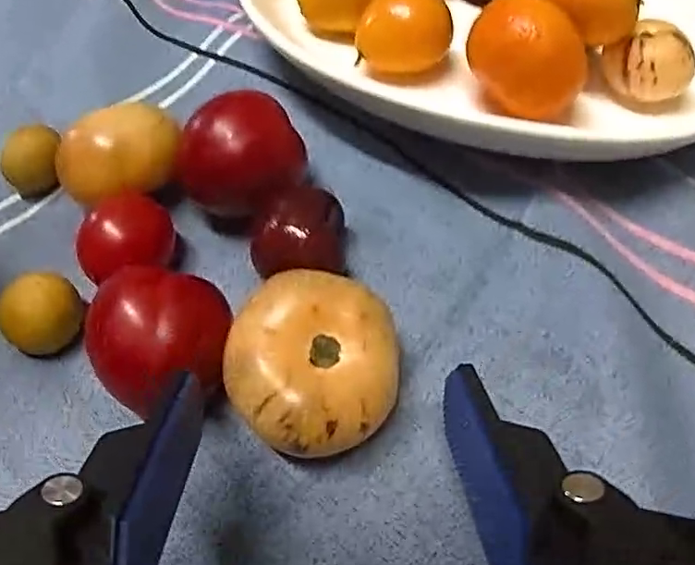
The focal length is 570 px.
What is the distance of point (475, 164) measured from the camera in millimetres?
198

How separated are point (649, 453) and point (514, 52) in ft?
0.434

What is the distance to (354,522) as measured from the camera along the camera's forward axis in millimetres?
130

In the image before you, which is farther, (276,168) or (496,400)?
(276,168)

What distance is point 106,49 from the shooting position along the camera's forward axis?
24.5 centimetres

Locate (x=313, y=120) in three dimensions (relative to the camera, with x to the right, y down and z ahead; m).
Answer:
(-0.013, -0.062, 0.213)

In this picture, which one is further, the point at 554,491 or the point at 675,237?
the point at 675,237

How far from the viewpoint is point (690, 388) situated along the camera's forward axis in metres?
0.141

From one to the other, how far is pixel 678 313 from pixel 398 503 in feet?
0.338

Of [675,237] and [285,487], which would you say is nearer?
[285,487]

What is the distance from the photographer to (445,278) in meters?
0.170

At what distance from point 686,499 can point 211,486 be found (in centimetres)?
12.4

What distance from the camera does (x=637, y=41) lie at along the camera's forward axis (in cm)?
18.5

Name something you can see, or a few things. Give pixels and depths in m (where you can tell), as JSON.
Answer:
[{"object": "black cable", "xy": [517, 224]}, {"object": "blue striped cloth", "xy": [655, 335], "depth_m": 0.152}, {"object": "red tomato", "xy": [158, 330], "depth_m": 0.129}, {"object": "large yellowish tomato", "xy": [310, 362], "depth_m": 0.128}]

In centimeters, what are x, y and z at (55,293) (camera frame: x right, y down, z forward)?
(-8.6, 0.5, 15.2)

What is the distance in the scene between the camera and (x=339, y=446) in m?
0.127

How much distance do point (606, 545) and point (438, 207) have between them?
0.135m

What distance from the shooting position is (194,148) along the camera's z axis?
0.167m
